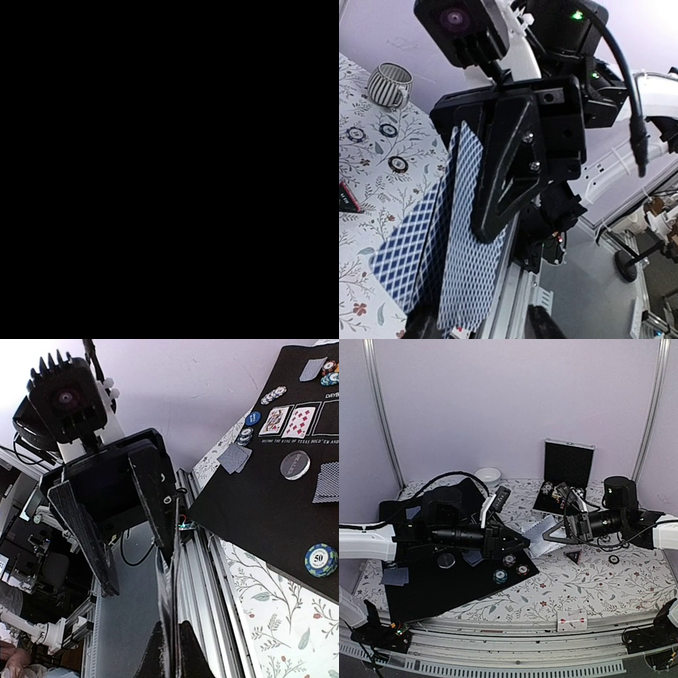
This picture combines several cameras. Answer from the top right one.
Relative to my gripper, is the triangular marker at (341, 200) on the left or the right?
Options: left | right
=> left
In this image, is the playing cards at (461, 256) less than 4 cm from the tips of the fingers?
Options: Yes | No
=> Yes
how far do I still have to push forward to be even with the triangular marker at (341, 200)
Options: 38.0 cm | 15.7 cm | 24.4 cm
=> 24.4 cm
